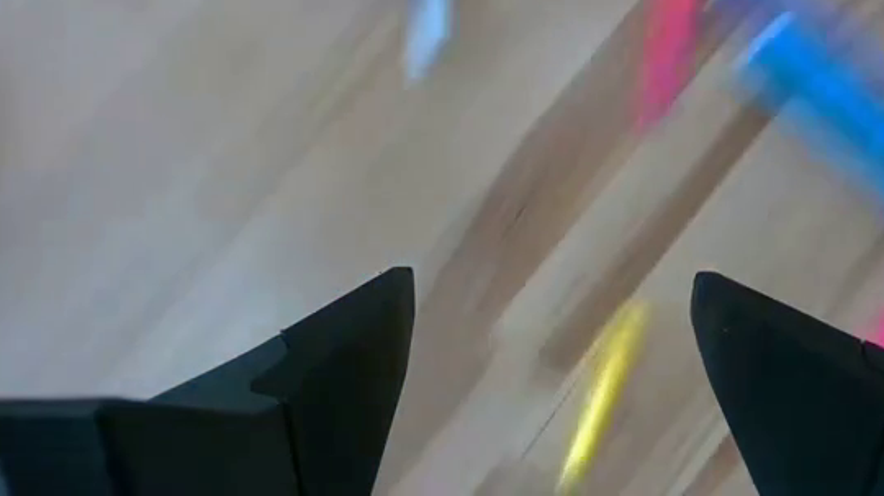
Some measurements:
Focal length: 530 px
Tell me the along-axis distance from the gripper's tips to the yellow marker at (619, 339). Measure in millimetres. 110 mm.
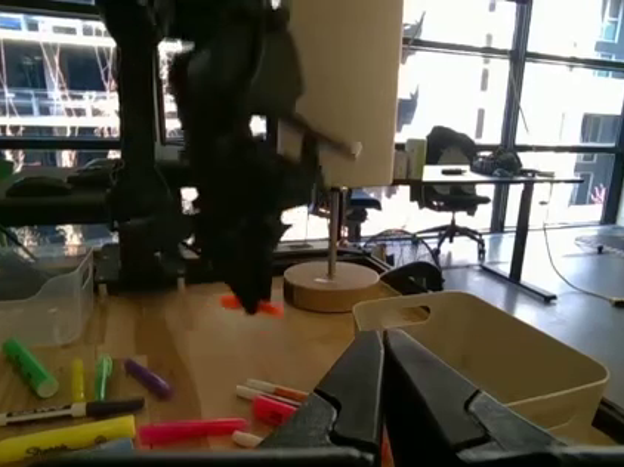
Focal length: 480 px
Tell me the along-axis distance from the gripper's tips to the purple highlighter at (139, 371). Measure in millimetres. 305 mm.
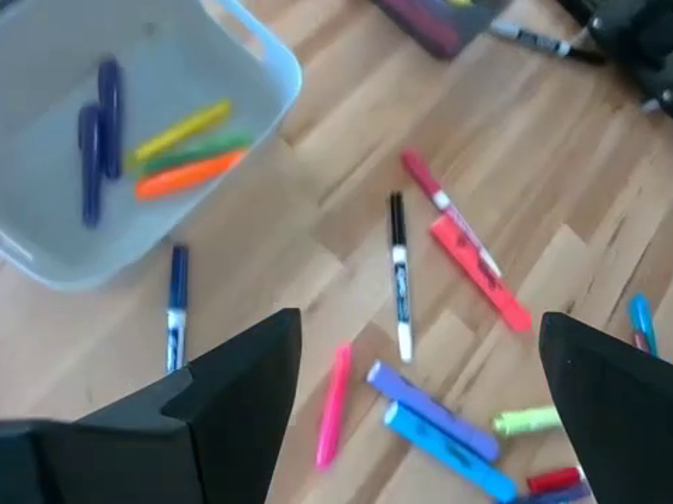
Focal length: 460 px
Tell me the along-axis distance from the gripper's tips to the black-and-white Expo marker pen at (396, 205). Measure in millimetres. 270 mm.
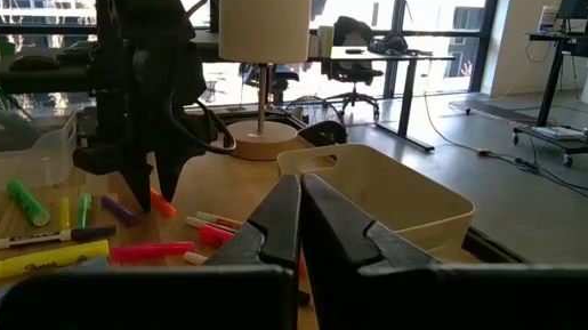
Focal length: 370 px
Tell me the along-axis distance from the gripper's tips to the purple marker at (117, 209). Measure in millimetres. 298 mm.
